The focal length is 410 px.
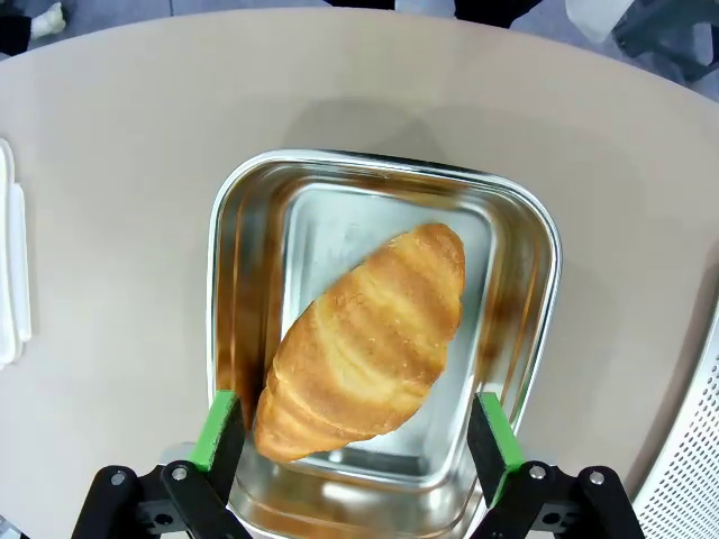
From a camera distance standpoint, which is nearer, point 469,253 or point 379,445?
point 469,253

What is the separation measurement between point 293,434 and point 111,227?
0.520ft

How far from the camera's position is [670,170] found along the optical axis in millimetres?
160

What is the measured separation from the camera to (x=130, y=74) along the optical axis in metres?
0.185

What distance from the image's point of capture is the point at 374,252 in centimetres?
17.1

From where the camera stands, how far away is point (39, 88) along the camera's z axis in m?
0.195

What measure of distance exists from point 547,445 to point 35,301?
36.4 centimetres

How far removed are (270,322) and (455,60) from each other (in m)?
0.154

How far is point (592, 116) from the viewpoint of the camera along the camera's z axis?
0.161 metres

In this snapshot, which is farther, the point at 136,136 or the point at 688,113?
the point at 136,136

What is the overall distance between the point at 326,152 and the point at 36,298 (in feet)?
0.851

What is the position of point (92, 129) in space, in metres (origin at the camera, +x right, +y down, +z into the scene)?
(-0.161, -0.089, 0.196)

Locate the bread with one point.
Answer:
(365, 340)

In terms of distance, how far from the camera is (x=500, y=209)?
0.528ft

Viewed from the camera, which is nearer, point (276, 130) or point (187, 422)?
point (276, 130)

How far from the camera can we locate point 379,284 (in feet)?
0.525

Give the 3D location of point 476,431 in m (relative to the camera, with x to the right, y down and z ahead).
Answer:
(0.038, 0.050, 0.121)

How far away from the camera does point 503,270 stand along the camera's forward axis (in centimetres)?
17.5
